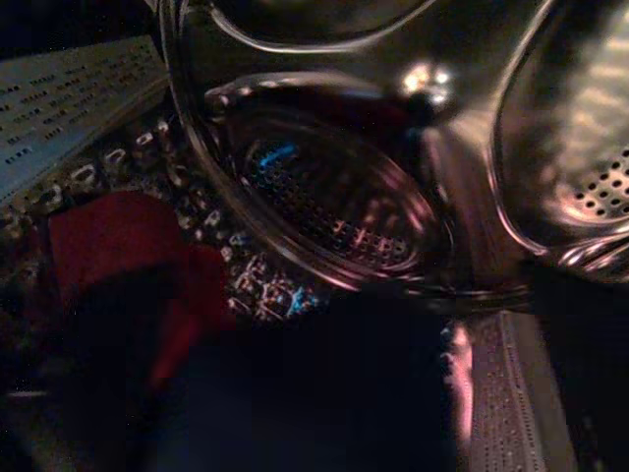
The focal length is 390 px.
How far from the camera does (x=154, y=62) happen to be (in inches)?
12.37

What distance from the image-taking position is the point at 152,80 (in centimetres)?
31.3

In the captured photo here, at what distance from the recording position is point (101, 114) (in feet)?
0.876

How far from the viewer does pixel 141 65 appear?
0.300 metres

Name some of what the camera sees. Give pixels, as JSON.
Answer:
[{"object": "red garment", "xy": [119, 266]}, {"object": "washer drum", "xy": [324, 197]}]

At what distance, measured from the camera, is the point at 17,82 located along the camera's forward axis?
0.218m

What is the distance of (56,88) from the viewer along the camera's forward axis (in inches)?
9.38

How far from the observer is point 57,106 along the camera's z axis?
238mm
